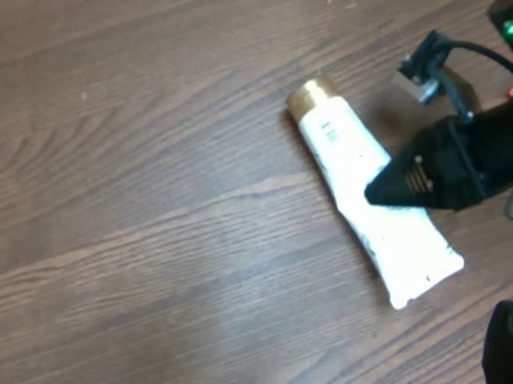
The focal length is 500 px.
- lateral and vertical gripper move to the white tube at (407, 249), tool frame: right by 17.1 centimetres / down by 19.7 centimetres
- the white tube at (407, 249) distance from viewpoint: 43.9 centimetres
